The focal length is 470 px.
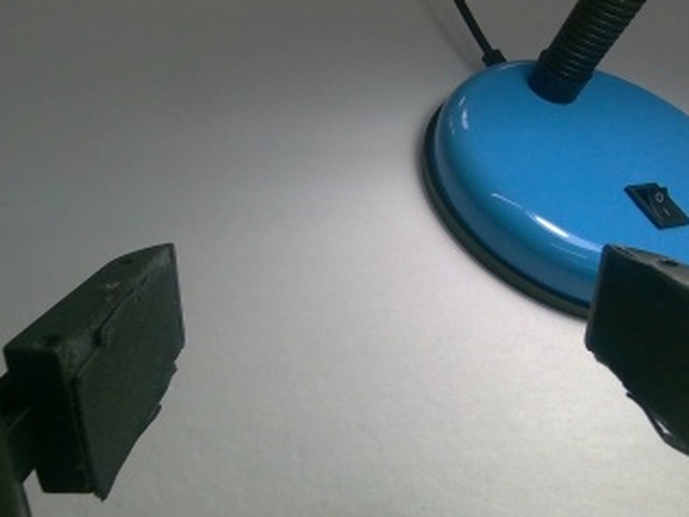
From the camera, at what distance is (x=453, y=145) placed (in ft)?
0.62

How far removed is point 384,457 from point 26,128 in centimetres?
18.6

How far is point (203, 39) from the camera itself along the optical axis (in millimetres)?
243

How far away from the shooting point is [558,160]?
0.19 meters

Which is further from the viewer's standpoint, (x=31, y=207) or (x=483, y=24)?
(x=483, y=24)

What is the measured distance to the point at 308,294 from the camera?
0.527 ft

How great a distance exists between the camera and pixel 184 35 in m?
0.24

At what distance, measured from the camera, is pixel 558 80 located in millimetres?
203

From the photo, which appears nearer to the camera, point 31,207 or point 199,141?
point 31,207

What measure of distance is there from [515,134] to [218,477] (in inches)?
6.51

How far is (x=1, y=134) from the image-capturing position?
0.597 feet

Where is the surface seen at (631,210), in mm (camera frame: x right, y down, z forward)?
(107, -18, 176)

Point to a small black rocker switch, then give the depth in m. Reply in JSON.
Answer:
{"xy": [657, 203], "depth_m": 0.177}

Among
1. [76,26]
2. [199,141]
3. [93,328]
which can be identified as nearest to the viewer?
[93,328]

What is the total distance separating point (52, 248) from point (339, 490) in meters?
0.12

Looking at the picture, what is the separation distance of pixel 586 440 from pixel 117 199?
18.0 centimetres

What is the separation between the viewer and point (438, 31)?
11.18 inches

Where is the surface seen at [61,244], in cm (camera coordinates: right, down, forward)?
(-9.7, -0.5, 15.7)
